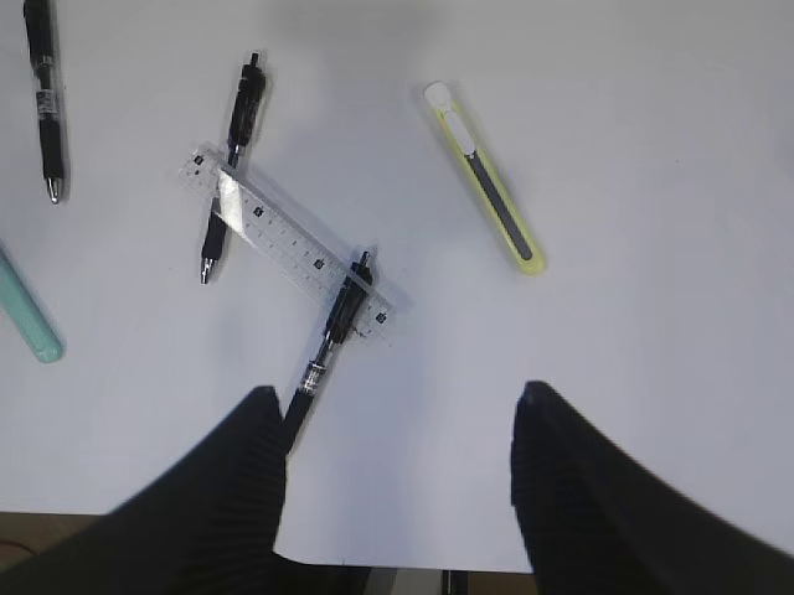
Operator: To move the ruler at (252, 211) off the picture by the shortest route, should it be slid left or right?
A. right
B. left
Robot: B
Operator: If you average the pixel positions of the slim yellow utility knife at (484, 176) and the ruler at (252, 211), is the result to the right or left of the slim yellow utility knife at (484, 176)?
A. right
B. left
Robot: B
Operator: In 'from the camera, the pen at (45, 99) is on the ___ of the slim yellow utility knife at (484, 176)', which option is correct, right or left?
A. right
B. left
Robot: B
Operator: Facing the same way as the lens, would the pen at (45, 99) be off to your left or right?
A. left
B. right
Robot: A
